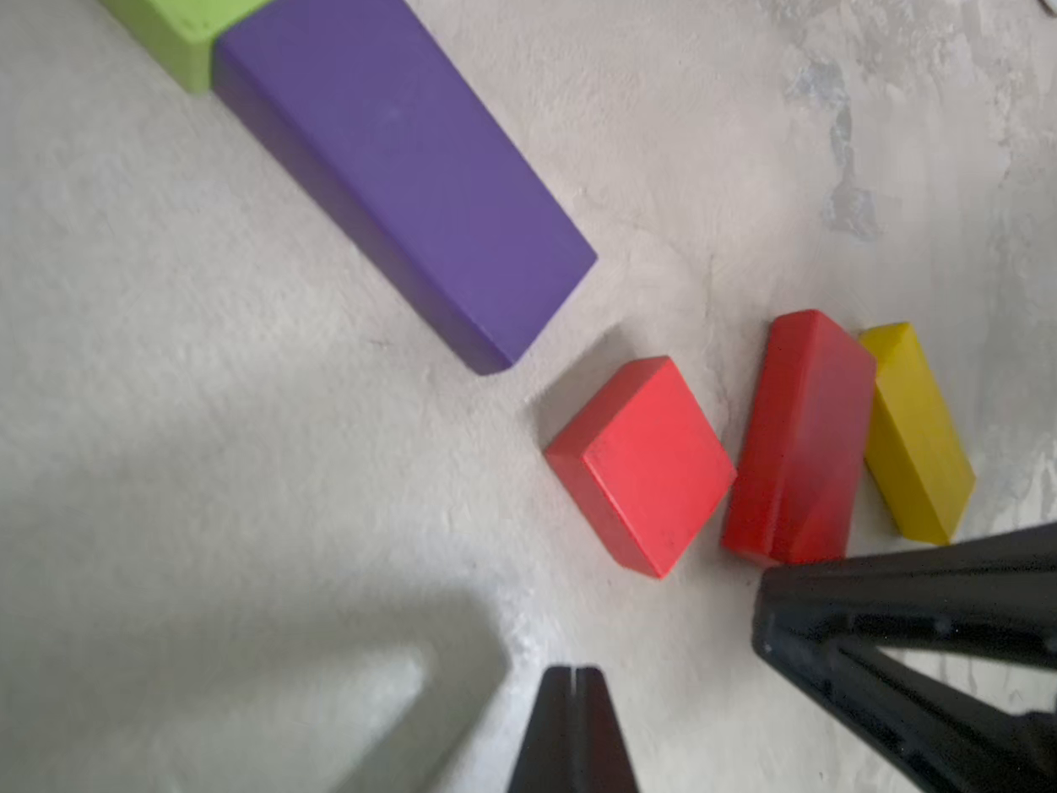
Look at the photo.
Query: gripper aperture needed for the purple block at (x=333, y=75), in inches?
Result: 1.2
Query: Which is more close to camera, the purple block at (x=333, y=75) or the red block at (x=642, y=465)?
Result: purple block
